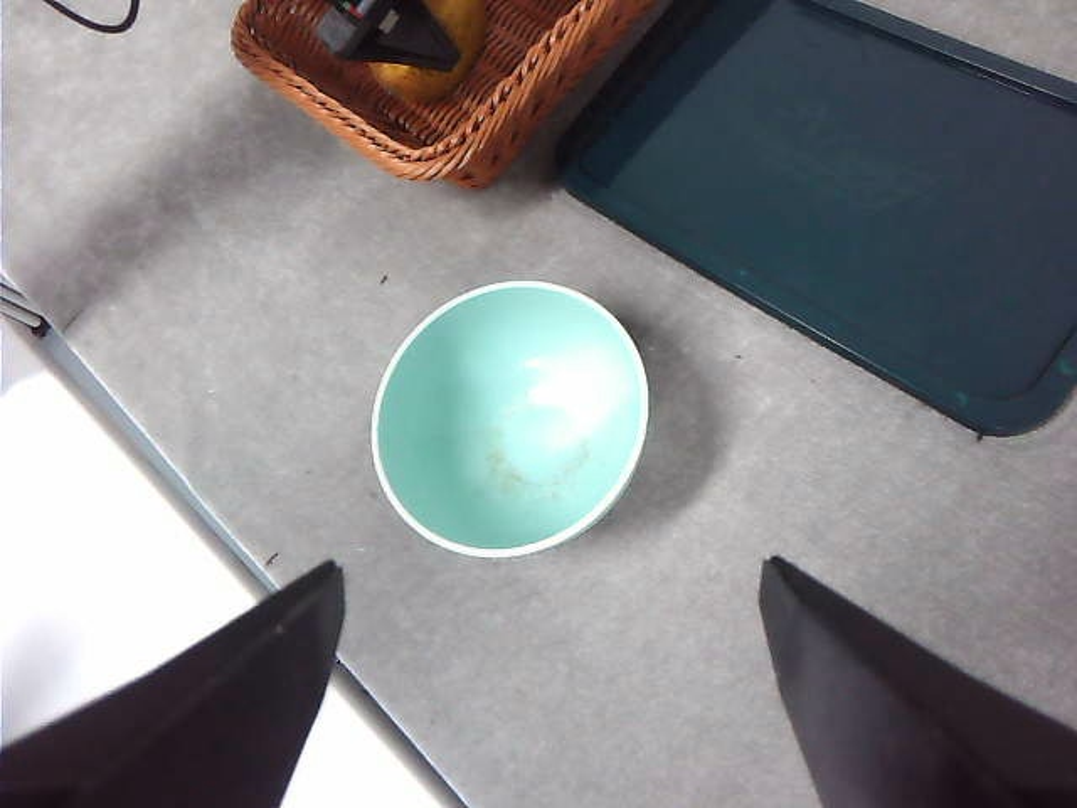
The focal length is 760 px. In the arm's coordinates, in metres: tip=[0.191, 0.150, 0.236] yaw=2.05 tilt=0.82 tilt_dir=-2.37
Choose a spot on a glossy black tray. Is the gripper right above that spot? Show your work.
Glossy black tray: at (842, 187)
Spot straight below the gripper: (706, 674)
Error right in the image ≈ 0.082 m
Error up in the image ≈ 0.216 m
Image right, in the arm's axes = (cos(yaw), sin(yaw)) = (cos(2.05), sin(2.05)) = (-0.461, 0.887)
Image up, in the arm's axes = (-sin(yaw), cos(yaw)) = (-0.887, -0.461)
Move = error right × image right + error up × image up = 0.082 × (-0.461, 0.887) + 0.216 × (-0.887, -0.461) = (-0.229, -0.027) m
Target = tip + move = (0.191, 0.150) + (-0.229, -0.027) = (-0.038, 0.123) m
Distance to move = √((-0.229)² + (-0.027)²) = 0.231 m
Lined up (within 0.02 m)? 0.231 ≥ 0.02, so no
